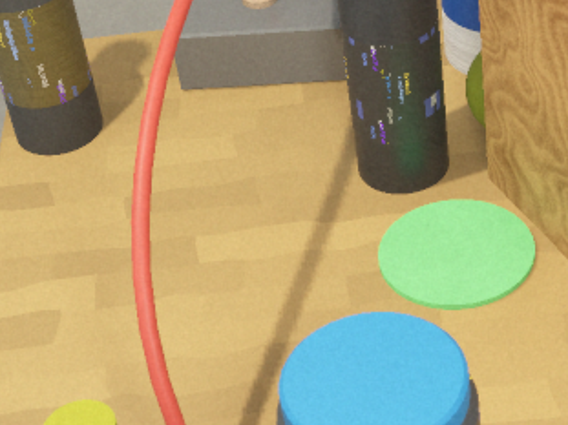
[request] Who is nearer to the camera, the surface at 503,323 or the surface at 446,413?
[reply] The surface at 446,413
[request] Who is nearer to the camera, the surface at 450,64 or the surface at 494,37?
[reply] The surface at 494,37
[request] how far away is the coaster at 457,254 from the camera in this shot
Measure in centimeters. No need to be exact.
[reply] 91cm
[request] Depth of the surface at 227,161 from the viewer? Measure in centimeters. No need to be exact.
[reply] 101cm
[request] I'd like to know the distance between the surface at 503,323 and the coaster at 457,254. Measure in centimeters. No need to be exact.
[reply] 6cm
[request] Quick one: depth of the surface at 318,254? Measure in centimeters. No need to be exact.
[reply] 93cm
